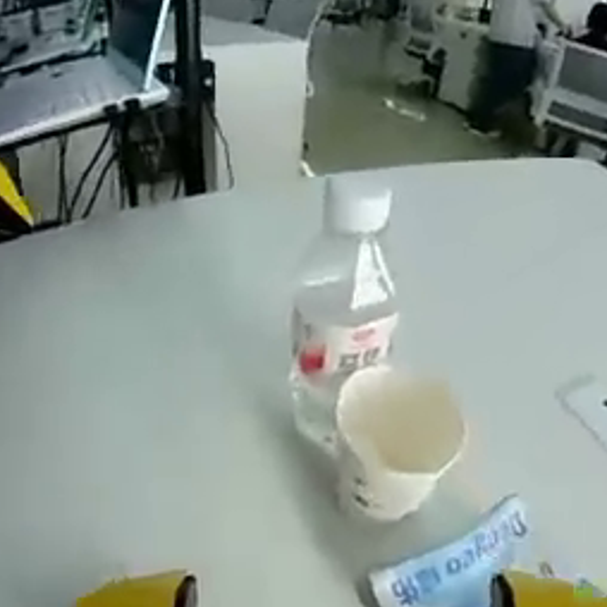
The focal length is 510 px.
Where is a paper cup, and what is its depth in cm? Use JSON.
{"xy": [397, 421], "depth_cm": 26.4}
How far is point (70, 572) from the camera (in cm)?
24.5
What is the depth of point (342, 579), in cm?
26.2
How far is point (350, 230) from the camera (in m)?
0.233
